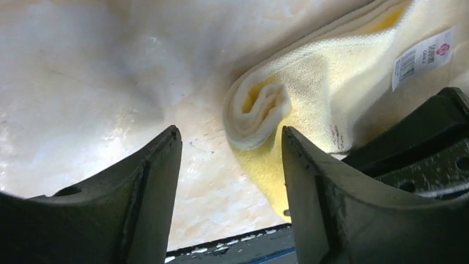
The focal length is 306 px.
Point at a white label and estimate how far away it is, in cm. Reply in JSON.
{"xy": [424, 52], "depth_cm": 20.4}
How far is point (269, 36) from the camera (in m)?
0.154
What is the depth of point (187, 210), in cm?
22.6
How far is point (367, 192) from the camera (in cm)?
7.2
